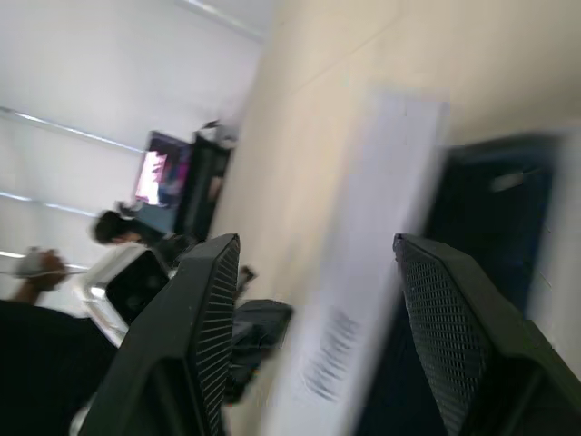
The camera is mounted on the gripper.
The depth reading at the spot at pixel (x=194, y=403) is 6 cm.
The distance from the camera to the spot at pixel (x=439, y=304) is 7 cm.
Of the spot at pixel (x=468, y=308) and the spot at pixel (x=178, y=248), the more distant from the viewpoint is the spot at pixel (x=178, y=248).
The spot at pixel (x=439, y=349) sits 7 cm from the camera.
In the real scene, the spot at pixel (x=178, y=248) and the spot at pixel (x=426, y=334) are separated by 21 cm, point to point.
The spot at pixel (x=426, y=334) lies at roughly 8 cm from the camera.
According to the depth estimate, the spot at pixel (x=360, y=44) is 31 cm from the camera.
